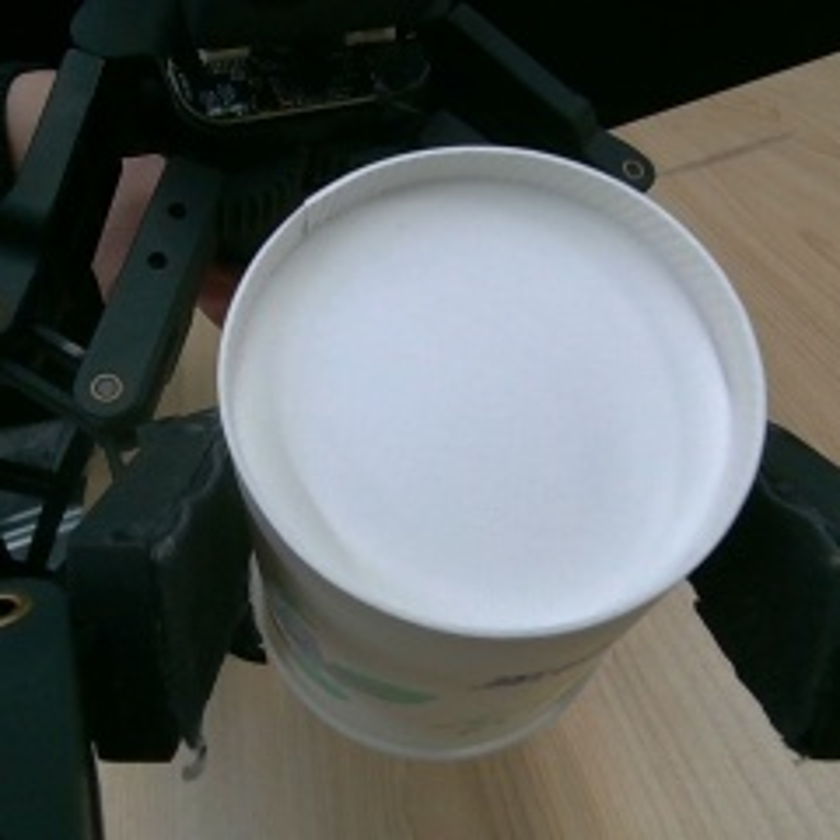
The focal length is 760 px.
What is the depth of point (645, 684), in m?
0.217
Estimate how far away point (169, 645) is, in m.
0.069
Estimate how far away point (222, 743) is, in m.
0.237
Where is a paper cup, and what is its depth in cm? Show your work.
Pixel: (491, 372)
Opposite edges: (263, 250), (645, 605)
Size in the image = √((645 - 263)² + (605 - 250)²) = 521 px
Physical size ≈ 5.5 cm
Depth = focal length · physical size / size in the image = 760 · 5.5 / 521 = 8.0 cm
